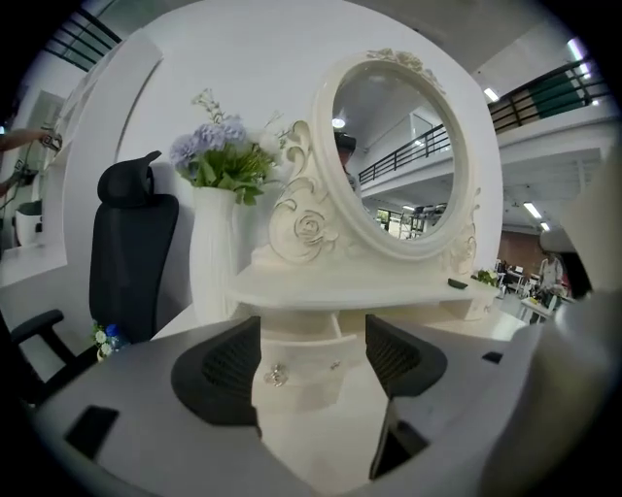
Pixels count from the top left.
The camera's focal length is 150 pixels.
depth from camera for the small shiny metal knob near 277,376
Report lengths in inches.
It's 5.3 in away.
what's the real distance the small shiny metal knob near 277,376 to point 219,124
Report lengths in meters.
Roughly 0.319 m in a straight line.
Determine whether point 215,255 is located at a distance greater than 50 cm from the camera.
no
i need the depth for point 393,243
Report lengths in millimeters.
About 314 mm from the camera.
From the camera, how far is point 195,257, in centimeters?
20.7 cm or so.
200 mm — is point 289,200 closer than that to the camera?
no
